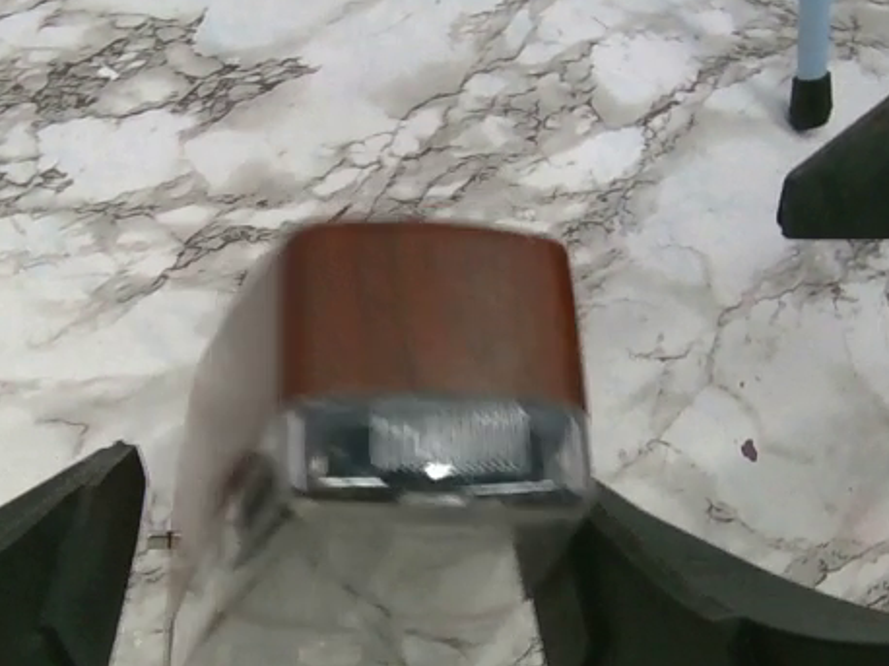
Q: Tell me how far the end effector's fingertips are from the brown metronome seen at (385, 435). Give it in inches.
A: approximately 2.6 in
